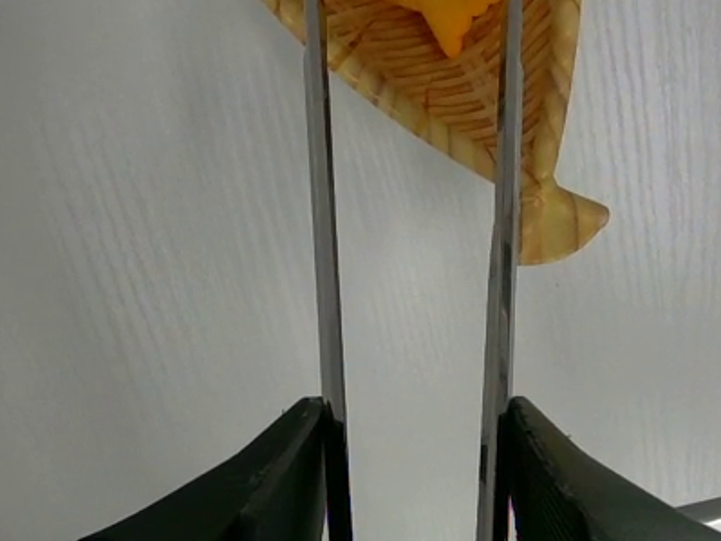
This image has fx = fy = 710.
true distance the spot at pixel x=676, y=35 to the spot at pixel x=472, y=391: 147 millimeters
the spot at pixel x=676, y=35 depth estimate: 235 millimeters
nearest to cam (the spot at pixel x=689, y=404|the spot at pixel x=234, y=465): the spot at pixel x=234, y=465
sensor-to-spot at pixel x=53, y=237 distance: 250 millimeters
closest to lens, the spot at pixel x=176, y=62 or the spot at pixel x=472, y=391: the spot at pixel x=176, y=62
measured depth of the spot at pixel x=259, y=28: 230 millimeters
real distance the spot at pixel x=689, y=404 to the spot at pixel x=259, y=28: 220 millimeters
